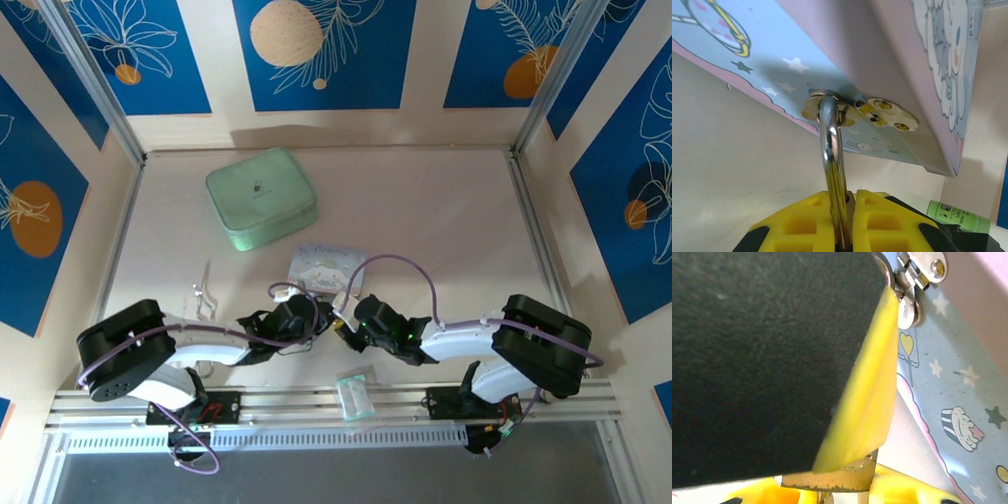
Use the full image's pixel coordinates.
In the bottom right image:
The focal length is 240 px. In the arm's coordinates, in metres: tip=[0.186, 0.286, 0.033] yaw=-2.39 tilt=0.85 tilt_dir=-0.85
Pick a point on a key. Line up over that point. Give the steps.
Key: at (839, 477)
Where the gripper would land: (841, 473)
Error right in the image ≈ -0.001 m
Error up in the image ≈ -0.003 m
Image right, in the arm's axes = (cos(yaw), sin(yaw)) = (cos(-2.39), sin(-2.39)) = (-0.731, -0.683)
Image up, in the arm's axes = (-sin(yaw), cos(yaw)) = (0.683, -0.731)
Move = error right × image right + error up × image up = -0.001 × (-0.731, -0.683) + (-0.003) × (0.683, -0.731) = (-0.001, 0.003) m
Target = tip + move = (0.186, 0.286) + (-0.001, 0.003) = (0.185, 0.289) m
Length of the move = √((-0.001)² + 0.003²) = 0.003 m
Lined up already (within 0.02 m)? 0.003 < 0.02, so yes
